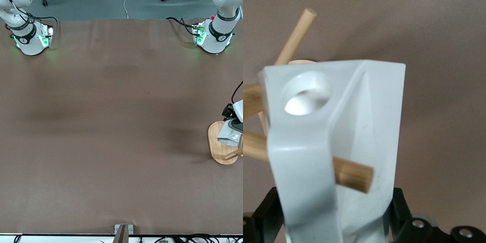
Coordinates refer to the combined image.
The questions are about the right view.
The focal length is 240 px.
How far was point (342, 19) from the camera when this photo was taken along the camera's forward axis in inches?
13.04

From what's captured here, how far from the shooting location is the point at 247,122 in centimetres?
35.2

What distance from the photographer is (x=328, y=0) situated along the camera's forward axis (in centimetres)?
32.4

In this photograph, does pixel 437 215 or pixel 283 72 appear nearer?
pixel 283 72

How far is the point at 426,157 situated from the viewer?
0.387m

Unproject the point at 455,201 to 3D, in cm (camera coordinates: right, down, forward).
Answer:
(14.9, 13.1, 40.8)

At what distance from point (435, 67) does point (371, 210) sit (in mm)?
275

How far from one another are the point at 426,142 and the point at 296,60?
9.06 inches

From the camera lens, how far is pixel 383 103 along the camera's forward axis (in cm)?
12.1

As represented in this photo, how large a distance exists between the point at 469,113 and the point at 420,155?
3.86 inches

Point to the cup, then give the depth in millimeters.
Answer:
(368, 119), 118 millimeters

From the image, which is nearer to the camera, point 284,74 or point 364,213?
point 284,74

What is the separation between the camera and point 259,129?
0.355 m

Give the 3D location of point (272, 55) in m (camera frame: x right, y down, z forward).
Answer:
(-0.131, -0.094, 0.333)

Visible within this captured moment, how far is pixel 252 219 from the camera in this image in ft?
0.373

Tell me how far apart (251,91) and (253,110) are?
1.3cm

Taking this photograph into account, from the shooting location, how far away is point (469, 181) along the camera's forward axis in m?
0.402

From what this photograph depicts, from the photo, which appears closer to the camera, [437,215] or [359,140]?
[359,140]
